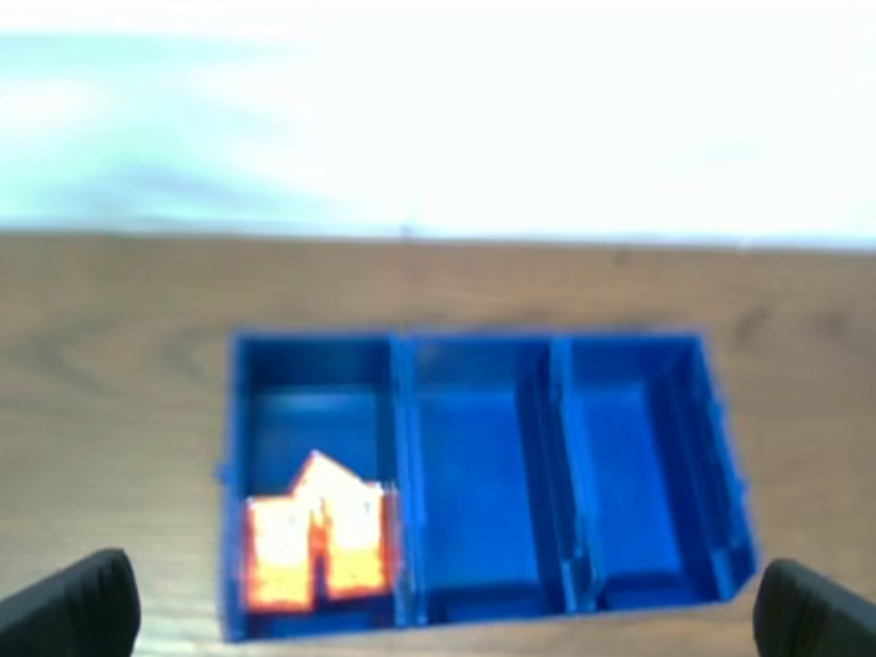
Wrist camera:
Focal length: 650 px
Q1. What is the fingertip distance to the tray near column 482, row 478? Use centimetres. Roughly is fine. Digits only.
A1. 35

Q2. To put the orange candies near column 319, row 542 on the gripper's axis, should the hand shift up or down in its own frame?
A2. down

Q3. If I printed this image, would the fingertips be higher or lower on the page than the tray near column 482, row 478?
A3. lower

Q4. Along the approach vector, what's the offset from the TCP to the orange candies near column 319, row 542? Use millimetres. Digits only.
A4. 218

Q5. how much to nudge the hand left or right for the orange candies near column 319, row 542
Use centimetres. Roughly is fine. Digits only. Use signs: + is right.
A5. -8

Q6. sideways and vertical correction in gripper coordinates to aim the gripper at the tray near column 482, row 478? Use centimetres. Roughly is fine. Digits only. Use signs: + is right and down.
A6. [2, 20]

